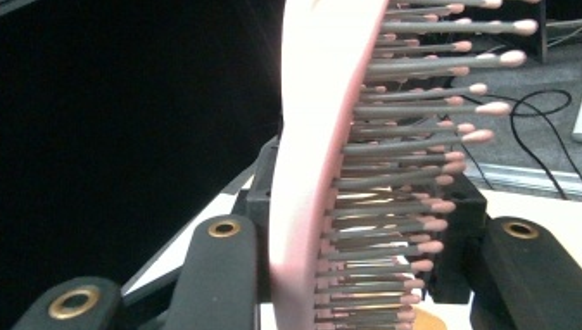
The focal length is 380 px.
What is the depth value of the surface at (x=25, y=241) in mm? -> 948
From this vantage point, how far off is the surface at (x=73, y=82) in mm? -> 956
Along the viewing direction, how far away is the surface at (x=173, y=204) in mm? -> 1213
